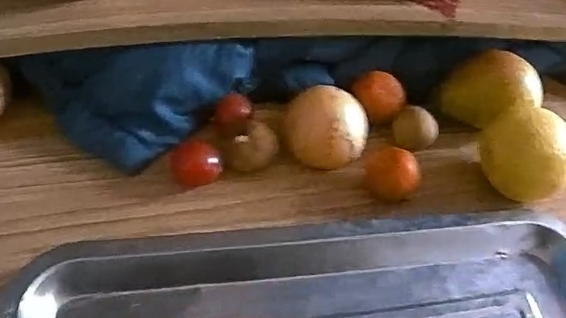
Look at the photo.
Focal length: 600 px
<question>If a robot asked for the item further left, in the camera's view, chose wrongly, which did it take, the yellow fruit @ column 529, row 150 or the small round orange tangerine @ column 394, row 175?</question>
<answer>The yellow fruit.</answer>
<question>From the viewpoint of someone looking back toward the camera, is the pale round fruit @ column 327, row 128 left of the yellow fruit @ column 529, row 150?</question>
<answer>No.</answer>
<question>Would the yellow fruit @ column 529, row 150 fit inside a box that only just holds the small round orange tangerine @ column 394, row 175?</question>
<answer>No.</answer>
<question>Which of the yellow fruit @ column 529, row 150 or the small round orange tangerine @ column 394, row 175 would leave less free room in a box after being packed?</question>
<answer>The yellow fruit.</answer>
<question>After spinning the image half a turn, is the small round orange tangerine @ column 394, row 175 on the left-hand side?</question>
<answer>Yes.</answer>
